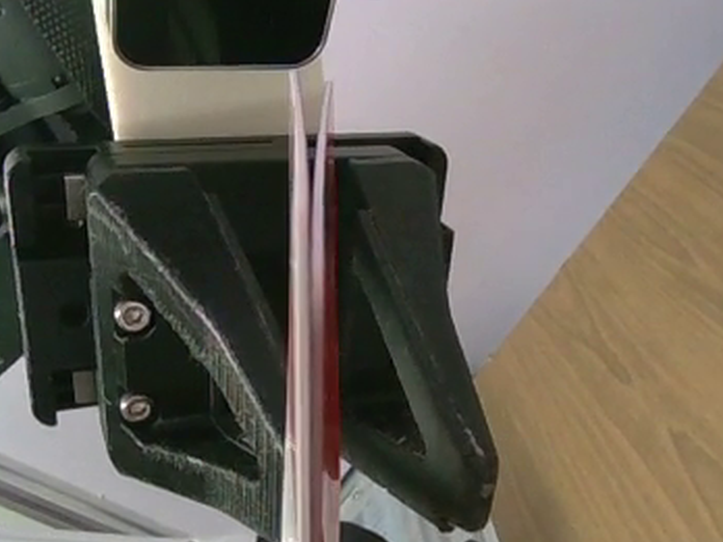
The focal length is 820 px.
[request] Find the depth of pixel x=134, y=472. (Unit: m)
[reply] 0.16 m
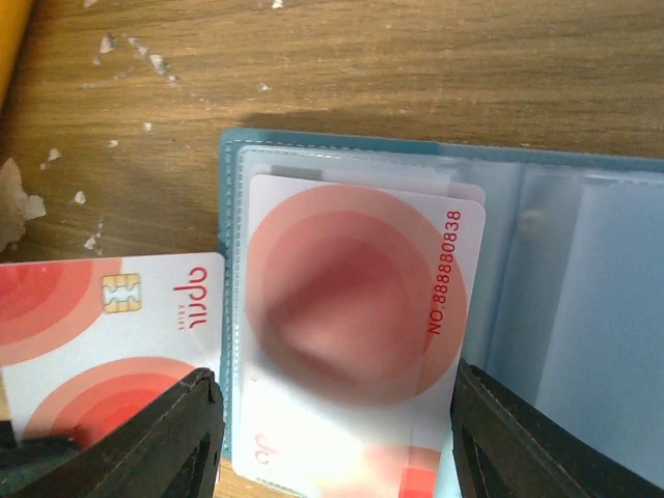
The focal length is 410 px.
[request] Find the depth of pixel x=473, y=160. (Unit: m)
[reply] 0.09 m
